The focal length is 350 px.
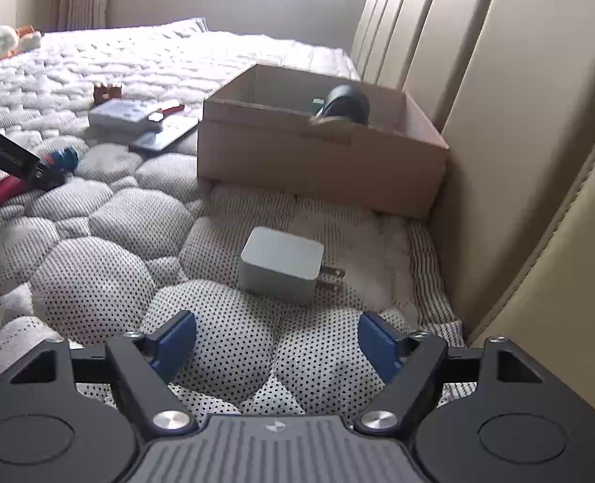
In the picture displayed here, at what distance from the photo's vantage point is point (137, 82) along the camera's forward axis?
49.4 centimetres

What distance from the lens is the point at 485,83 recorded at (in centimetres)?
22.1

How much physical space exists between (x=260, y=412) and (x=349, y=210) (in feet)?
0.606

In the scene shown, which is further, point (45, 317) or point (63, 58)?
point (63, 58)

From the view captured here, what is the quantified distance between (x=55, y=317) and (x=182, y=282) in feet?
0.267

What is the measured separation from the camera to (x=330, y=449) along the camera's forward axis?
50 millimetres

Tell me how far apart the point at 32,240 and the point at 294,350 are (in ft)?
0.560

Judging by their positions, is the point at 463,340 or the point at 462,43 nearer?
the point at 463,340

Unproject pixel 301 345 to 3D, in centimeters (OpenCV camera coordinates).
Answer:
(0.3, 5.1, 16.9)

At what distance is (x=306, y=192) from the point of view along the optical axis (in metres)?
0.288

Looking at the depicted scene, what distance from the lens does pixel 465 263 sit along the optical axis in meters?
0.214

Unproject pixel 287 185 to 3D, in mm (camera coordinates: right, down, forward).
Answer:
(-8, -45, 286)

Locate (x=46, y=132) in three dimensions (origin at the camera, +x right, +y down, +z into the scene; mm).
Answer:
(-285, -124, 314)

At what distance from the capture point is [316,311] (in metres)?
0.195

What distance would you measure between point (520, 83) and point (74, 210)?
12.38 inches

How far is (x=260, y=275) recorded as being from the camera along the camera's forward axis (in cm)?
19.1

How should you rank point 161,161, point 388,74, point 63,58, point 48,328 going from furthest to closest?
point 63,58
point 388,74
point 161,161
point 48,328

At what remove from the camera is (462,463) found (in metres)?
0.044

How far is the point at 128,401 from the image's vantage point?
6.3cm

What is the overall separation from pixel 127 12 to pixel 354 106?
2374 mm

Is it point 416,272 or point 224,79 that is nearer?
point 416,272

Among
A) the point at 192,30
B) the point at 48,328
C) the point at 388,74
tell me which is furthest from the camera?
the point at 192,30

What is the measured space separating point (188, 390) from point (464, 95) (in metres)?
0.293
